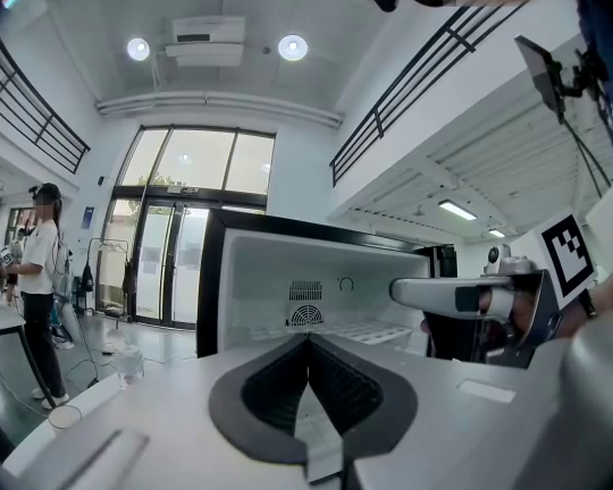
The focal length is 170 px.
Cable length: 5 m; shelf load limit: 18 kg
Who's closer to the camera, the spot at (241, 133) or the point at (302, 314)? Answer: The point at (302, 314).
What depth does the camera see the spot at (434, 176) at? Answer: 5.9 ft.
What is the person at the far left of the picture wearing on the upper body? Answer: The person is wearing a white short-sleeved shirt.
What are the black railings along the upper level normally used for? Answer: Preventing people from falling
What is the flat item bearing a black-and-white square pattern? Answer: A fiducial marker
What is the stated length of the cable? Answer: The stated length of the cable is 5 m.
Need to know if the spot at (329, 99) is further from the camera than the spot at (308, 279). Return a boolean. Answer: True
